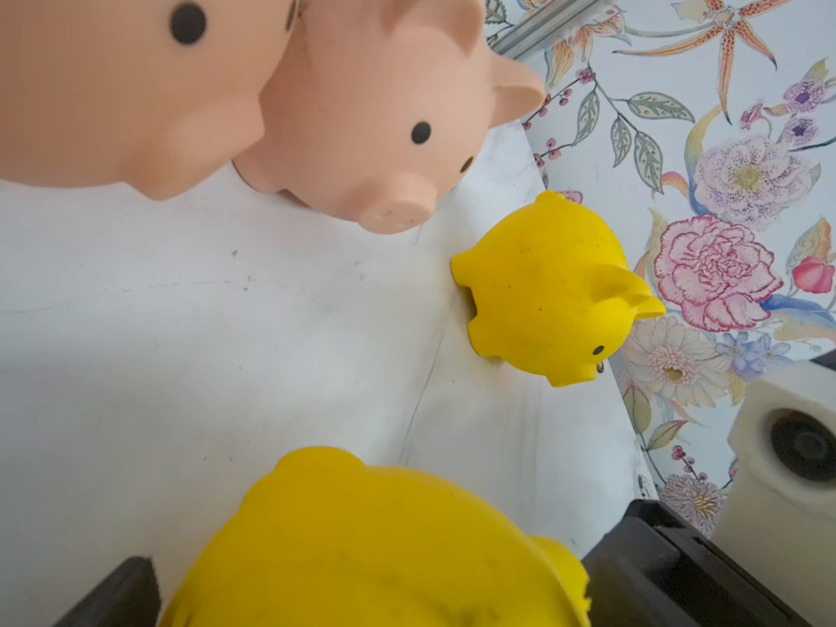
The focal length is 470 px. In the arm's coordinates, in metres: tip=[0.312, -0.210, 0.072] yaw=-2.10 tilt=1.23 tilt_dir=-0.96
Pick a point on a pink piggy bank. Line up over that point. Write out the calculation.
Pink piggy bank: pixel (38, 46)
Spot straight below the gripper: (375, 586)
Error right in the picture ≈ -0.086 m
Error up in the picture ≈ 0.067 m
Picture right, in the arm's axes = (cos(yaw), sin(yaw)) = (cos(-2.10), sin(-2.10)) = (-0.505, -0.863)
Picture up, in the arm's axes = (-sin(yaw), cos(yaw)) = (0.863, -0.505)
Move = error right * picture right + error up * picture up = -0.086 * (-0.505, -0.863) + 0.067 * (0.863, -0.505) = (0.101, 0.040) m
New position = tip + move = (0.312, -0.210) + (0.101, 0.040) = (0.413, -0.170) m
Distance to move = sqrt(0.101^2 + 0.040^2) = 0.109 m
Lined up before the move (within 0.02 m)? 0.109 >= 0.02, so no
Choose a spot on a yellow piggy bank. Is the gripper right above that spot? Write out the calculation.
Yellow piggy bank: pixel (560, 297)
Spot straight below the gripper: (375, 586)
Error right in the picture ≈ 0.166 m
Error up in the picture ≈ 0.152 m
Picture right, in the arm's axes = (cos(yaw), sin(yaw)) = (cos(-2.10), sin(-2.10)) = (-0.505, -0.863)
Picture up, in the arm's axes = (-sin(yaw), cos(yaw)) = (0.863, -0.505)
Move = error right * picture right + error up * picture up = 0.166 * (-0.505, -0.863) + 0.152 * (0.863, -0.505) = (0.047, -0.220) m
New position = tip + move = (0.312, -0.210) + (0.047, -0.220) = (0.359, -0.430) m
Distance to move = sqrt(0.047^2 + (-0.220)^2) = 0.225 m
Lined up (within 0.02 m)? 0.225 >= 0.02, so no
